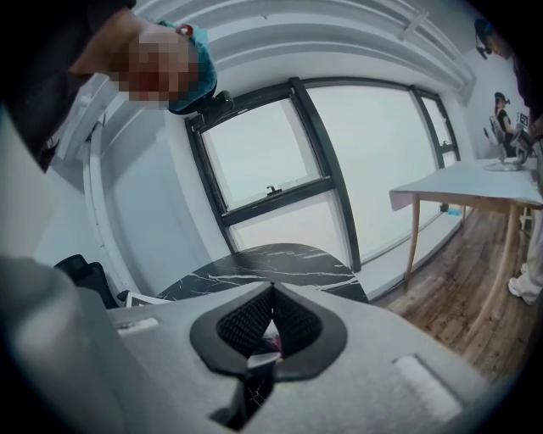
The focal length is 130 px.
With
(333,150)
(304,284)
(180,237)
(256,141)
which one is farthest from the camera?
(256,141)

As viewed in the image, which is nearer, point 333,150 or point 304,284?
point 304,284

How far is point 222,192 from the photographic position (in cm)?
94.6

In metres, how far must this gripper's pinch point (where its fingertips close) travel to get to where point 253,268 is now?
0.375

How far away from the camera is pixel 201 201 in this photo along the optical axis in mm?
763

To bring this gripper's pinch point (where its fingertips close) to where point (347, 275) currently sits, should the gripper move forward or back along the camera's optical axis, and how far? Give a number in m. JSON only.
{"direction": "forward", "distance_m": 0.150}

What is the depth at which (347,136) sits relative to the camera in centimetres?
85.1

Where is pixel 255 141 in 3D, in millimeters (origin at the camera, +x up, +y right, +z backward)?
(575, -131, -884)

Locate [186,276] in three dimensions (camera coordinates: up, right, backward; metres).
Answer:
(-0.312, -0.460, -0.570)

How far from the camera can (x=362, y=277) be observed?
0.896m

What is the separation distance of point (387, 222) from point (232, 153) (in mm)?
1488

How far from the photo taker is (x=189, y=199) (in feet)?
2.119

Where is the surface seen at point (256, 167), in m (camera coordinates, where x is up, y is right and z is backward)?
(0.382, -0.124, -0.928)

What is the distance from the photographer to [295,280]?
0.309 metres

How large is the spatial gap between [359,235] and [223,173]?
1.239 metres

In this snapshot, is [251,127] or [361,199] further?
[361,199]

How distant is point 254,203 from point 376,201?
3.399 feet

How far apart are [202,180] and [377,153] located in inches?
57.13

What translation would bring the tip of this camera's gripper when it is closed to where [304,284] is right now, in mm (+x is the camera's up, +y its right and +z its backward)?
(-108, 82, -179)

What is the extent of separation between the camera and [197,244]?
0.650m

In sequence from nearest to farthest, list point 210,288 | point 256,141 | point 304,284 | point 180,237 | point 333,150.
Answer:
point 304,284 → point 210,288 → point 180,237 → point 333,150 → point 256,141

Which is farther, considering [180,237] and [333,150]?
[333,150]

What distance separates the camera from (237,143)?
0.885 meters

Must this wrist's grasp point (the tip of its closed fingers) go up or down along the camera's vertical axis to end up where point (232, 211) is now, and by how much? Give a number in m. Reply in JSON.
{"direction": "up", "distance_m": 0.100}

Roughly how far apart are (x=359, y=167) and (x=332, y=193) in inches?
13.35

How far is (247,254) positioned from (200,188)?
56.5 cm

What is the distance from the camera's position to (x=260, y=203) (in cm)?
91.1
